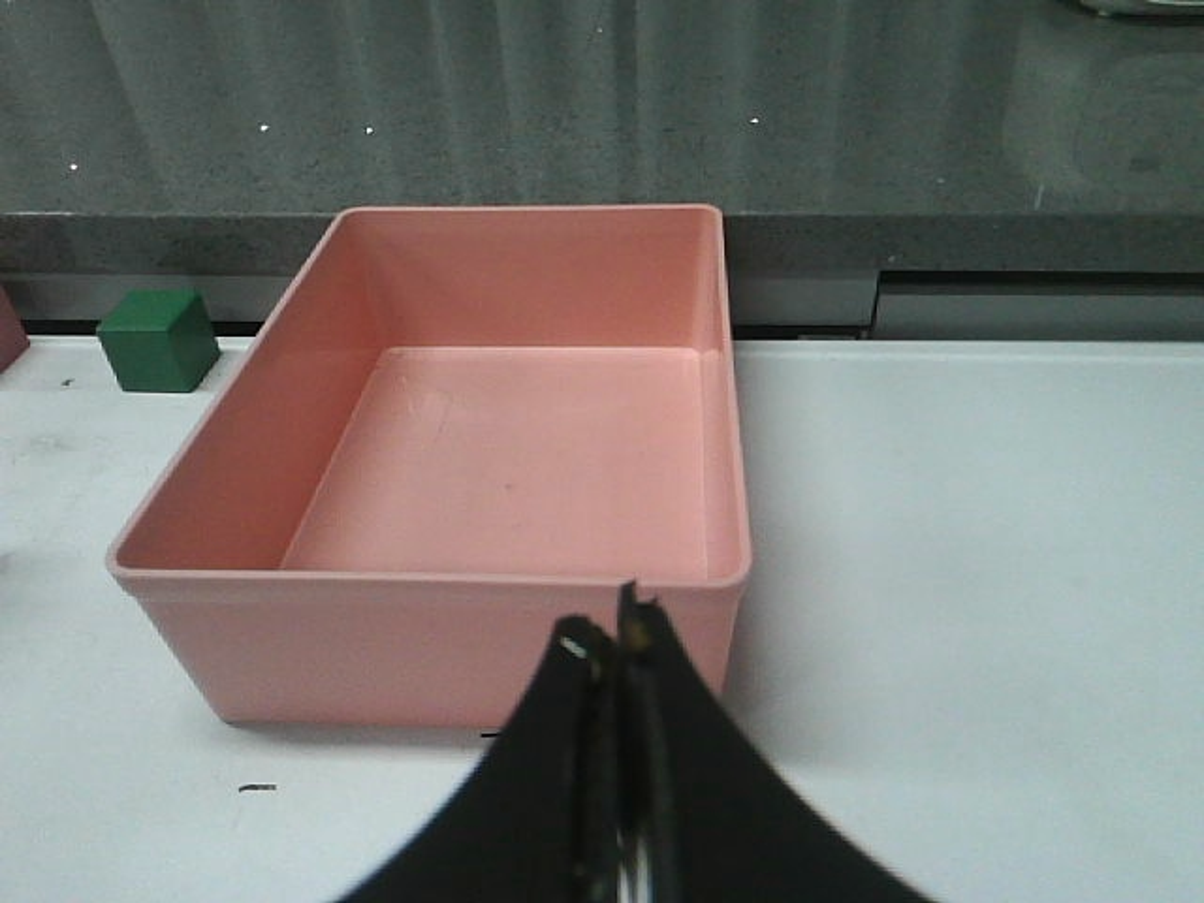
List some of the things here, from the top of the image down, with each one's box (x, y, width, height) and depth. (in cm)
1. pink plastic bin: [109, 205, 642, 521]; 55.6 cm
2. green cube: [98, 290, 122, 103]; 58.5 cm

